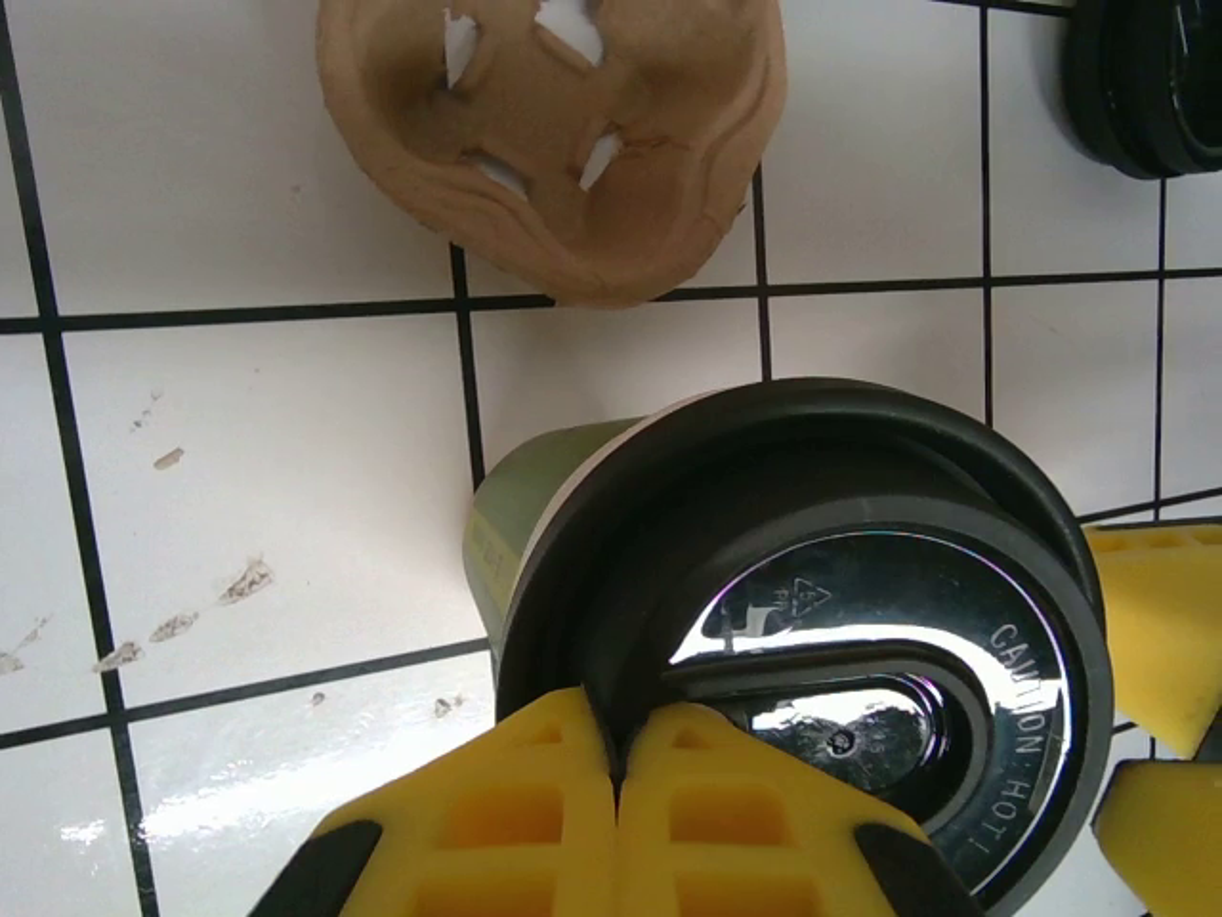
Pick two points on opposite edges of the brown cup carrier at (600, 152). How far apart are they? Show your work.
True size ≈ 10.0 cm
Edge pixels: (354, 152), (760, 152)
Apparent size = 760 - 354 = 406 px
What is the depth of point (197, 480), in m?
0.19
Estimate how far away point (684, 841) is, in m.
0.07
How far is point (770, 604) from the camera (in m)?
0.09
